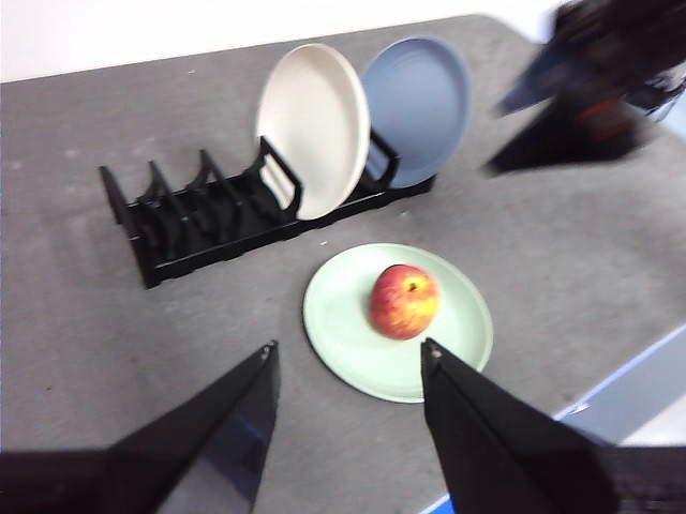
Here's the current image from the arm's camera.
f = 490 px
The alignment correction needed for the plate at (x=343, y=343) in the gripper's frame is 0.8 centimetres left and 19.1 centimetres down.
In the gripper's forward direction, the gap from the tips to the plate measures 33.1 centimetres.
